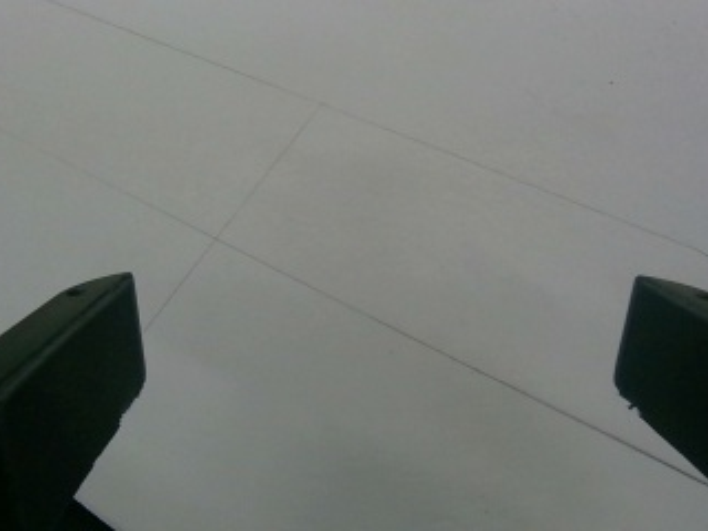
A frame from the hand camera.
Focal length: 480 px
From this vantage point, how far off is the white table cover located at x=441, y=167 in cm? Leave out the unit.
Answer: 23.1
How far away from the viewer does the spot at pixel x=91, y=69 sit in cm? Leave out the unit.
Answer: 26.2
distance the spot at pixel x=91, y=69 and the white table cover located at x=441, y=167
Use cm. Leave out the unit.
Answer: 20.1
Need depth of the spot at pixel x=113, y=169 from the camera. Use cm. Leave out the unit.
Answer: 23.0
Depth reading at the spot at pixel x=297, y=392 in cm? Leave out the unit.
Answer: 18.2
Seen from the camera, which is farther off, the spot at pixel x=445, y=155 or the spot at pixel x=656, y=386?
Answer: spot at pixel x=445, y=155
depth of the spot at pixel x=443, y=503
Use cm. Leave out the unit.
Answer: 16.5
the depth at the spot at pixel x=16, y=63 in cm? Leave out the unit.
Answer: 26.5
